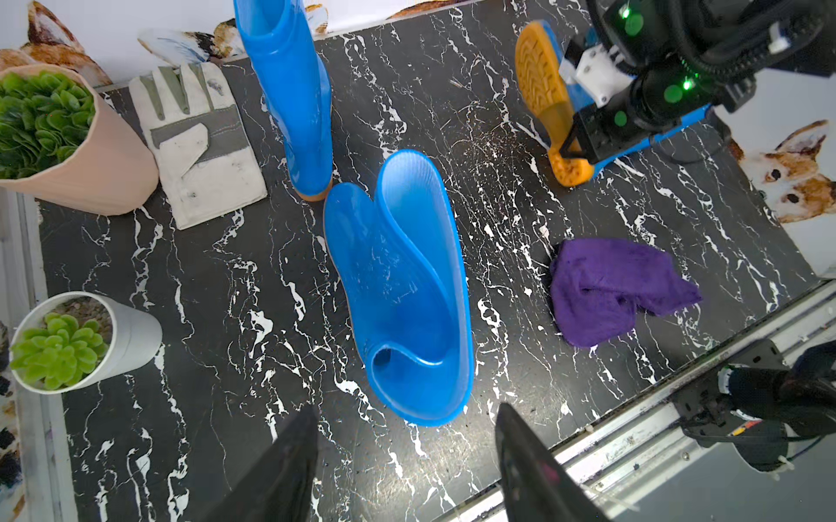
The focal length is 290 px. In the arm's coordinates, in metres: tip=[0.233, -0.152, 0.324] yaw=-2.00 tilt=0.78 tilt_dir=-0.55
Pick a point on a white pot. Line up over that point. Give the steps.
White pot: at (131, 335)
Spot straight below the gripper: (381, 368)
Gap right in the picture ≈ -0.270 m
Gap up in the picture ≈ 0.036 m
Picture right, in the arm's axes = (cos(yaw), sin(yaw)) = (cos(-2.00), sin(-2.00)) = (-0.416, -0.909)
Picture up, in the arm's axes = (-sin(yaw), cos(yaw)) = (0.909, -0.416)
Move = gap right × picture right + gap up × picture up = -0.270 × (-0.416, -0.909) + 0.036 × (0.909, -0.416) = (0.145, 0.230) m
Target = tip + move = (0.233, -0.152) + (0.145, 0.230) = (0.378, 0.078) m
Length of the move = √(0.145² + 0.230²) = 0.272 m
Lined up to begin with (within 0.02 m)? 0.272 ≥ 0.02, so no
